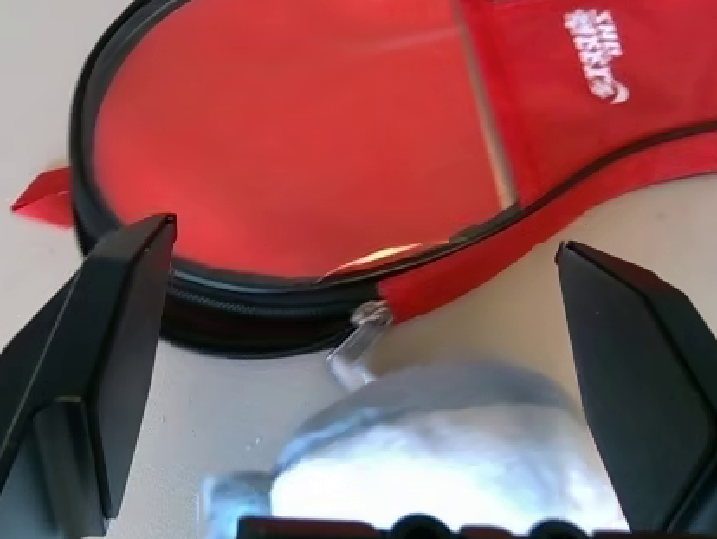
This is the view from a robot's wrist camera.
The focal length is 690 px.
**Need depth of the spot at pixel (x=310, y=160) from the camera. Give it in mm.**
246 mm

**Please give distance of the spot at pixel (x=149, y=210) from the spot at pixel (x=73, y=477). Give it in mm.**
168 mm

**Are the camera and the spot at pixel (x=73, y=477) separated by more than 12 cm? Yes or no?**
no

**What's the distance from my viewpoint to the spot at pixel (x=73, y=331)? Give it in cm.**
8.6 cm

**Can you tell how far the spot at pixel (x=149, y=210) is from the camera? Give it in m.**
0.238 m

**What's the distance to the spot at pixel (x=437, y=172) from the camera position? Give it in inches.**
9.4 in

